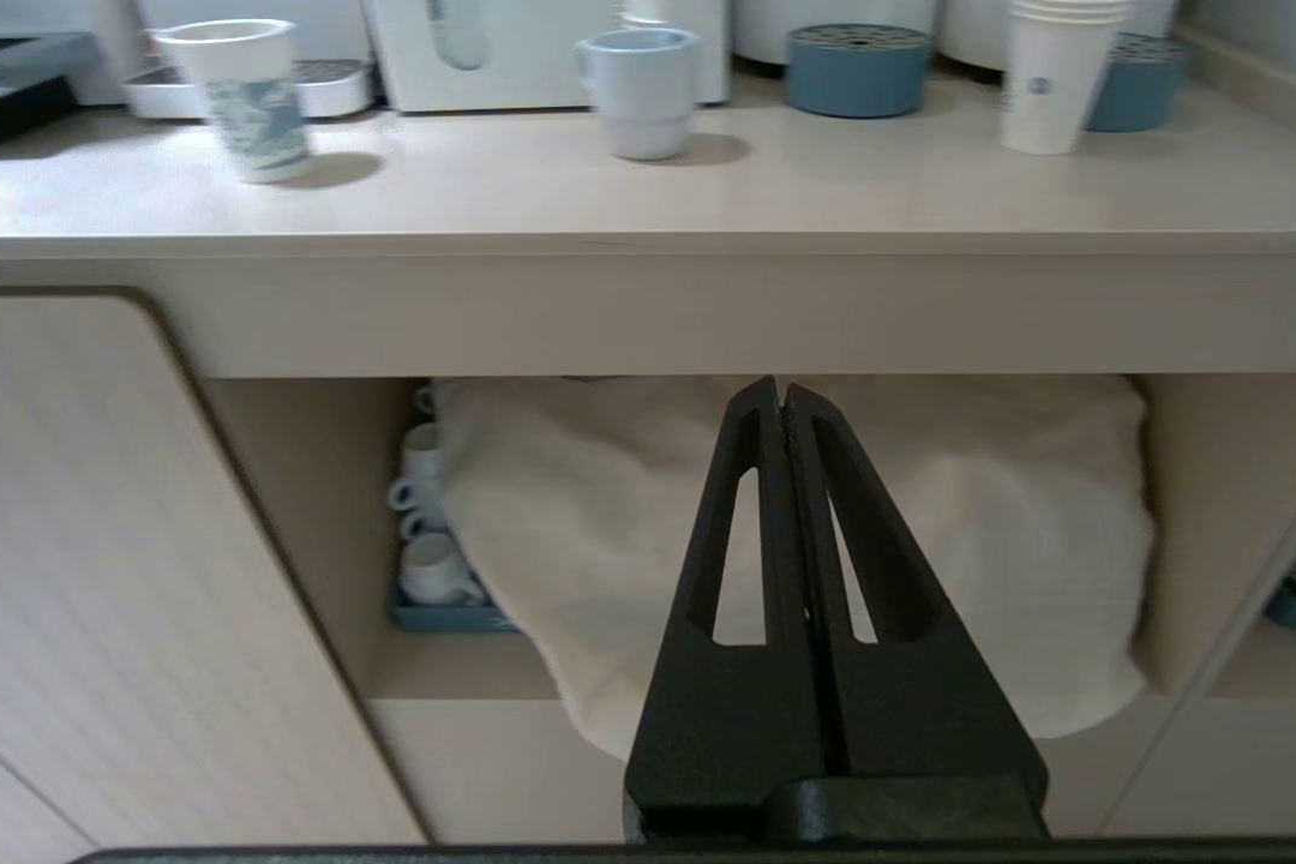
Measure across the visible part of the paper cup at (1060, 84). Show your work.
Real span ≈ 6.1 cm
Edge pixels: (1008, 80), (1098, 88)
Apparent span = √((1098 - 1008)² + (88 - 80)²) = 90 px
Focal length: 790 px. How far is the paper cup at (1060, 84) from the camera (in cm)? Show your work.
Distance from the camera = focal length × real span / apparent span = 790 × 6.1 / 90 = 53.5 cm
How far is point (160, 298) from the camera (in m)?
0.496
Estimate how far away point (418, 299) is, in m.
0.493
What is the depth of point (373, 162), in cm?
56.6
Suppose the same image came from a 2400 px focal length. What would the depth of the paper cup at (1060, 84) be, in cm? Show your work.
Distance from the camera = focal length × real span / apparent span = 2400 × 6.1 / 90 = 162.7 cm
